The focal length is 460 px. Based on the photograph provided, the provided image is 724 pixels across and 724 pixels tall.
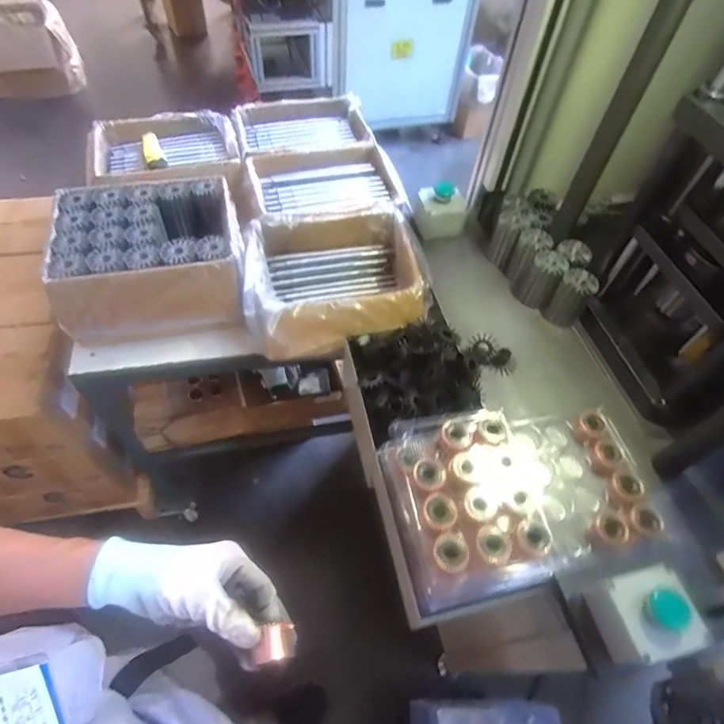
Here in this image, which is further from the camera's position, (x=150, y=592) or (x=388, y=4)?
(x=388, y=4)

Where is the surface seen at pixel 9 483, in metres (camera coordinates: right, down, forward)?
(-0.809, 0.279, 1.051)

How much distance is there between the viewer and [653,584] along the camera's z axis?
1.515 ft

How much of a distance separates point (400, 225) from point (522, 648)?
106.2 centimetres

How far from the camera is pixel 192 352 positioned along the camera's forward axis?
32.07 inches

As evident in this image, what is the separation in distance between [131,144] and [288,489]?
1.025 m

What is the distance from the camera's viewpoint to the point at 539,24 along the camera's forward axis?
0.634m

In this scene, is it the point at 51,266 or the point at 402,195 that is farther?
the point at 402,195

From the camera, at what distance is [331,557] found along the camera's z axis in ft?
4.773

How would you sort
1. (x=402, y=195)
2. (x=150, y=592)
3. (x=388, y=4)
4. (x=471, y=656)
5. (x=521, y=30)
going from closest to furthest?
(x=150, y=592)
(x=521, y=30)
(x=402, y=195)
(x=471, y=656)
(x=388, y=4)

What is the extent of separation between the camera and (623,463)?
583 millimetres

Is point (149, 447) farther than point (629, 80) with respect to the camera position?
Yes

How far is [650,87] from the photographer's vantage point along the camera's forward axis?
0.802 m

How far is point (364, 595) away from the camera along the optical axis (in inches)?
55.63

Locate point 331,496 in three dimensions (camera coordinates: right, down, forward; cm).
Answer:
(-9.7, 42.7, 145.7)

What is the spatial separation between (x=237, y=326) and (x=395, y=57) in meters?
2.115

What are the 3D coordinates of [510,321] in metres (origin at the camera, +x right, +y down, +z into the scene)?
(0.243, -0.066, 0.751)

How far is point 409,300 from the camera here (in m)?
0.772

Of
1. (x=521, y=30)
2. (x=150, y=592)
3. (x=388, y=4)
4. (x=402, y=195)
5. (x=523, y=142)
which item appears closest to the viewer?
(x=150, y=592)

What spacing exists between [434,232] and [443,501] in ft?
1.680

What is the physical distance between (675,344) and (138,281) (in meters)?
0.807

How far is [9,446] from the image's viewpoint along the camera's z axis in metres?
0.933

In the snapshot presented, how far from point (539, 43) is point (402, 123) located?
2079 millimetres
